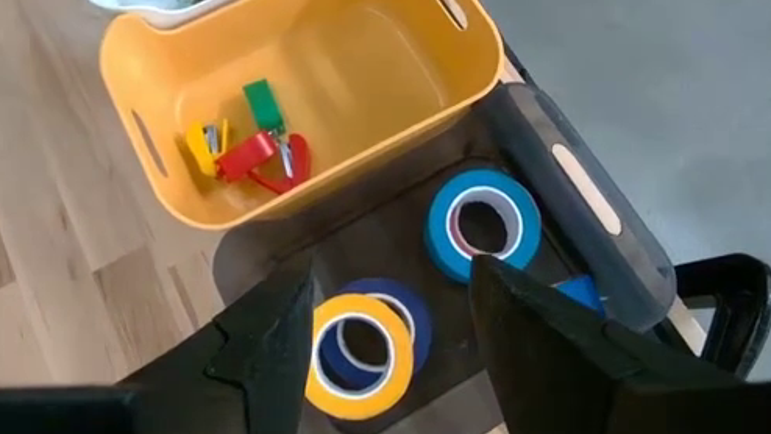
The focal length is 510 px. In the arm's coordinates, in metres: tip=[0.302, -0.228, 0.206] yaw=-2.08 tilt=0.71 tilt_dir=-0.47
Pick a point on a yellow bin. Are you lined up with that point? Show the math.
Yellow bin: at (358, 47)
Spot straight below the gripper: (380, 328)
Error right in the picture ≈ -0.012 m
Error up in the picture ≈ 0.197 m
Picture right, in the arm's axes = (cos(yaw), sin(yaw)) = (cos(-2.08), sin(-2.08)) = (-0.487, -0.873)
Picture up, in the arm's axes = (-sin(yaw), cos(yaw)) = (0.873, -0.487)
Move = error right · picture right + error up · picture up = -0.012 · (-0.487, -0.873) + 0.197 · (0.873, -0.487) = (0.178, -0.085) m
Target = tip + move = (0.302, -0.228) + (0.178, -0.085) = (0.480, -0.313) m
Distance to move = √(0.178² + (-0.085)²) = 0.197 m
Lined up (within 0.02 m)? 0.197 ≥ 0.02, so no
